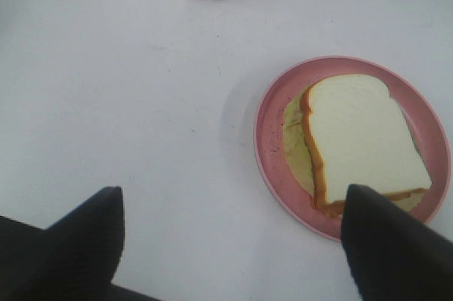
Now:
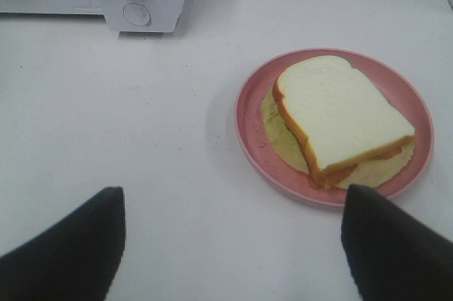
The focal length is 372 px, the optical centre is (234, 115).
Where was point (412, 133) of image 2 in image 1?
[427, 187]
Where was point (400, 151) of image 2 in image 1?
[409, 196]
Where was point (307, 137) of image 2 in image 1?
[322, 164]
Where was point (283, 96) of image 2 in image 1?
[310, 111]
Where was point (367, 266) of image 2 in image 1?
on the gripper
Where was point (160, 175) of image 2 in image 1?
[167, 154]
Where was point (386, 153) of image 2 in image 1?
[395, 197]
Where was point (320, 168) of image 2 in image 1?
[327, 201]
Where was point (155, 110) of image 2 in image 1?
[176, 80]
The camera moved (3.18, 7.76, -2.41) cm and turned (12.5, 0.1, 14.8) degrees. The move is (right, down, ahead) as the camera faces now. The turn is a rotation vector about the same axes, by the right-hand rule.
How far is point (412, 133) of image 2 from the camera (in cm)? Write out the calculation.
In image 1: (427, 187)
Lens distortion: small
With the camera's turn undone = (427, 187) rotated by (-12.5, -0.1, -14.8) degrees = (460, 219)
Disparity in y = 219 - 133 = 86 px
Pixels from centre = 219 - 115 = 104 px
Depth = (focal length × move down - pixels from centre × move ahead) / disparity = (372 × 7.76 - 104 × (-2.41)) / 86 = (2886.72 - (-250.64)) / 86 = 3137.36 / 86 = 36.5 cm
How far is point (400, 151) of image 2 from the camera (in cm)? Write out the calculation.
In image 1: (409, 196)
Lens distortion: small
With the camera's turn undone = (409, 196) rotated by (-12.5, -0.1, -14.8) degrees = (445, 233)
Disparity in y = 233 - 151 = 82 px
Pixels from centre = 233 - 115 = 118 px
Depth = (focal length × move down - pixels from centre × move ahead) / disparity = (372 × 7.76 - 118 × (-2.41)) / 82 = (2886.72 - (-284.38)) / 82 = 3171.1 / 82 = 38.7 cm
